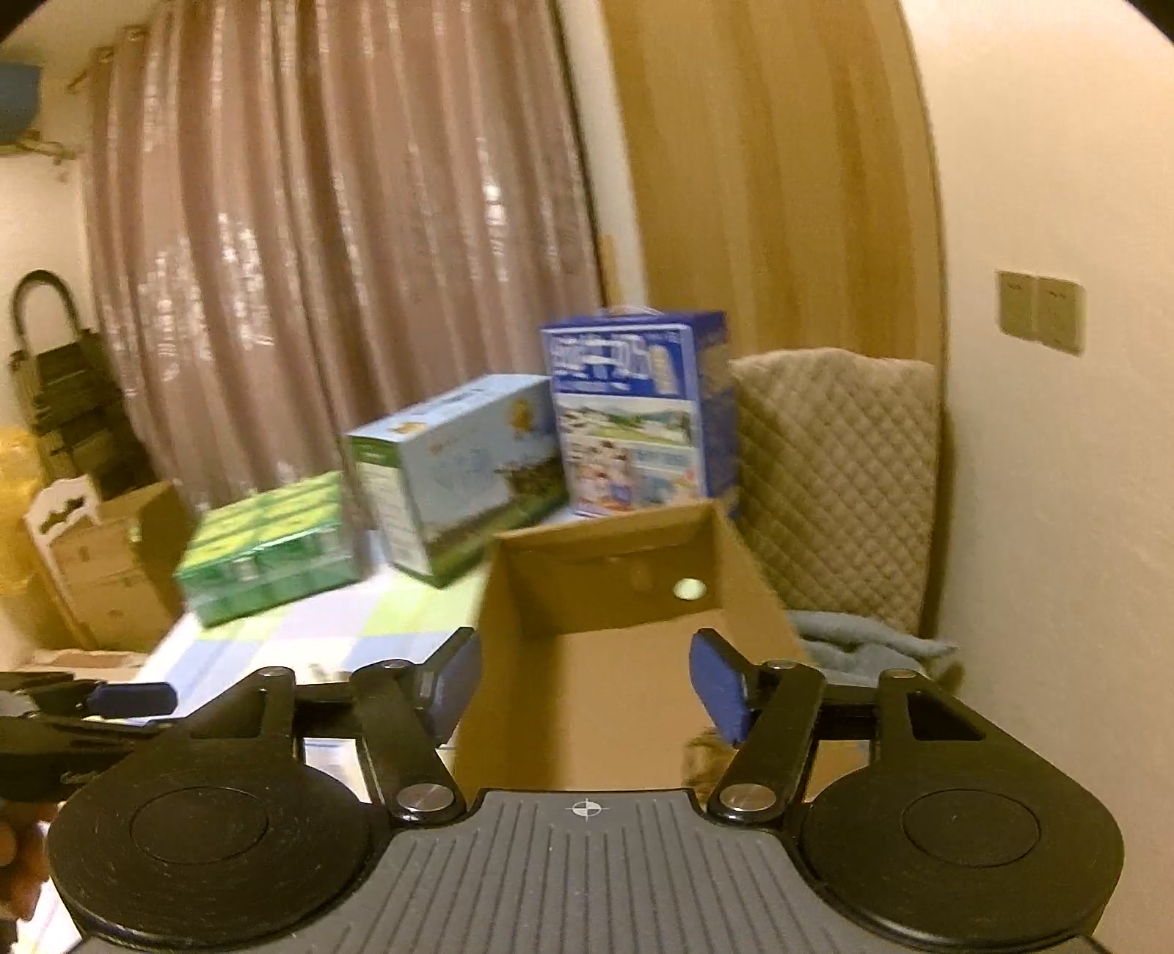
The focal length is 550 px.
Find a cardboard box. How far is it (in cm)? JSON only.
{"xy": [646, 405], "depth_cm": 65.3}
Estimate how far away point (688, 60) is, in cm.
56.5
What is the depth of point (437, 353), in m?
1.544
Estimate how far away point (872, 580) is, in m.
0.807
